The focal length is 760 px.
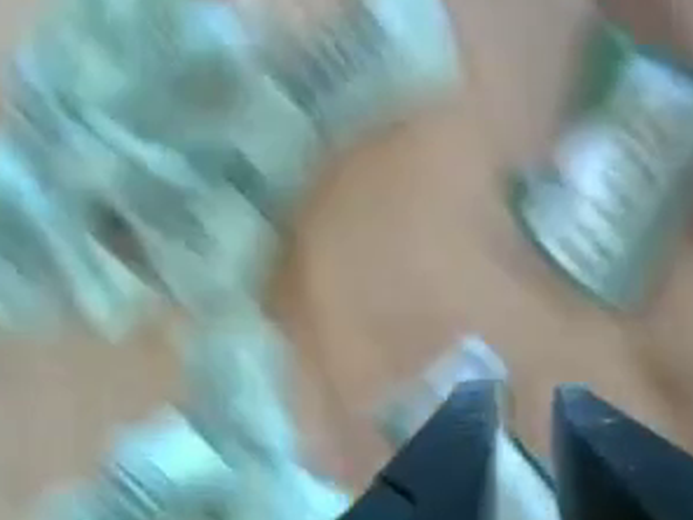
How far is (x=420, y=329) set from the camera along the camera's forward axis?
178 millimetres

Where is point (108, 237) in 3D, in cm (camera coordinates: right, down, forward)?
(-6.6, -0.6, 22.7)

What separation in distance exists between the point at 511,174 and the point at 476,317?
0.109 ft

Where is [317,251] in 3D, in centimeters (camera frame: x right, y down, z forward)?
(-0.7, -0.2, 19.5)

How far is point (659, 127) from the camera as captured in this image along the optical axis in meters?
0.152

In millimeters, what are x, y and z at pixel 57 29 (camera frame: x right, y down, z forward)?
(-89, -72, 256)

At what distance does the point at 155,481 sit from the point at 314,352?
54mm

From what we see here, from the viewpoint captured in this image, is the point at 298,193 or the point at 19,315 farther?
the point at 19,315

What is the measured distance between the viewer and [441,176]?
0.179m

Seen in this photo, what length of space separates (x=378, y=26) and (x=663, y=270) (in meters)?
0.092

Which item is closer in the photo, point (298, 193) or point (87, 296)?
point (298, 193)

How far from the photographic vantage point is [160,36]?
0.761 ft

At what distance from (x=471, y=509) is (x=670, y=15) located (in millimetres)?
127

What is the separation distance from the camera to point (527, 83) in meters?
0.169

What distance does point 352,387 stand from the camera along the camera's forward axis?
186mm

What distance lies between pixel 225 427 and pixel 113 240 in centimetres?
6.4

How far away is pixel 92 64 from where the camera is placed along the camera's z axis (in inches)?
9.61

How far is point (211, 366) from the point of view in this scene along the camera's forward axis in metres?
0.209

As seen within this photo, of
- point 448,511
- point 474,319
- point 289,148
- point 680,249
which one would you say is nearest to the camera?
point 448,511

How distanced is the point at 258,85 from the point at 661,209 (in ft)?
0.362

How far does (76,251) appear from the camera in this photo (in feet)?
0.766

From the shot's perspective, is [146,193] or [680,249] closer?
[680,249]

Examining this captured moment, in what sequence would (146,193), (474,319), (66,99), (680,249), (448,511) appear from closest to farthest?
1. (448,511)
2. (680,249)
3. (474,319)
4. (146,193)
5. (66,99)
